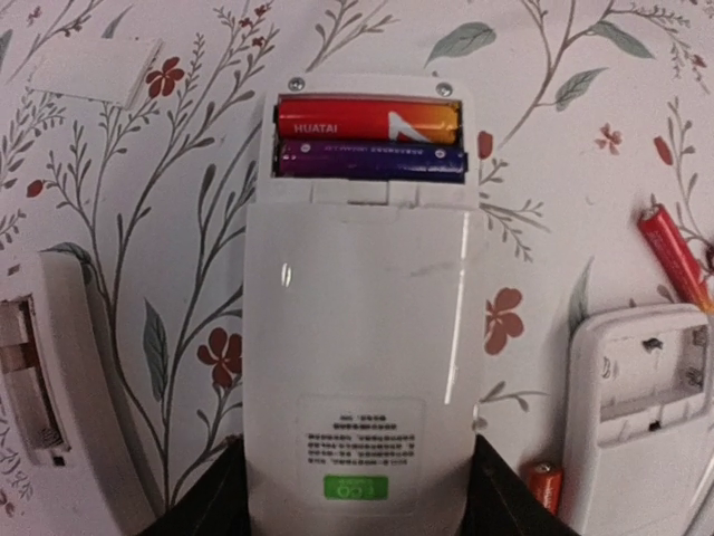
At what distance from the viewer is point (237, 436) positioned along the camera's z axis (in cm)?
9.6

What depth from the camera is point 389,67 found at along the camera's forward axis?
0.10 metres

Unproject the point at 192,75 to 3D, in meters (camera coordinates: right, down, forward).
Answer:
(-0.050, -0.058, 0.101)

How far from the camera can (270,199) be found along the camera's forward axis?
0.275ft

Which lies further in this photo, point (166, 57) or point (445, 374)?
point (166, 57)

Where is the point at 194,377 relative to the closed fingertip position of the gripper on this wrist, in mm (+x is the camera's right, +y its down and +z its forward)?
(-45, -20, 3)

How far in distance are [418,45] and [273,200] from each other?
65 millimetres

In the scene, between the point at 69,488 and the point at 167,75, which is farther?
the point at 167,75

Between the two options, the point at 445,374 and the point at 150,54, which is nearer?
the point at 445,374

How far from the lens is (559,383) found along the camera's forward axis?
0.311 feet

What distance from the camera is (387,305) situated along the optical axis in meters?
0.08

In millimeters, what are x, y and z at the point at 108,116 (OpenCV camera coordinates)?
(-81, -48, 101)

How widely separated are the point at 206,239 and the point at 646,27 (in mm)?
178

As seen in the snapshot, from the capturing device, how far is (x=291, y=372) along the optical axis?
3.09 inches

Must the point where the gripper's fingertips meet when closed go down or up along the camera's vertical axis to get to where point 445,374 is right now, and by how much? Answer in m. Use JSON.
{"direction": "up", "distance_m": 0.028}

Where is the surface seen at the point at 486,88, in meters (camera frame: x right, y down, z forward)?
(0.039, -0.051, 0.099)

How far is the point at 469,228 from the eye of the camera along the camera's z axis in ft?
0.27

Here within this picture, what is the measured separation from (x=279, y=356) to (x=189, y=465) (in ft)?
0.18

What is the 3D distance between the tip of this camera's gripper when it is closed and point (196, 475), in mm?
49

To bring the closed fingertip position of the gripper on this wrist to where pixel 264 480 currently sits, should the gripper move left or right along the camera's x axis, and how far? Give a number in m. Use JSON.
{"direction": "left", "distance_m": 0.021}

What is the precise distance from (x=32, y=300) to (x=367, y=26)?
12.7cm

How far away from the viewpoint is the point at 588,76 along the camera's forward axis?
9.9 cm

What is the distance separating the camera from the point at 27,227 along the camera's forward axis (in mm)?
100

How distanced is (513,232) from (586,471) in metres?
0.07

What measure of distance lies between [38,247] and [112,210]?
3.6 cm
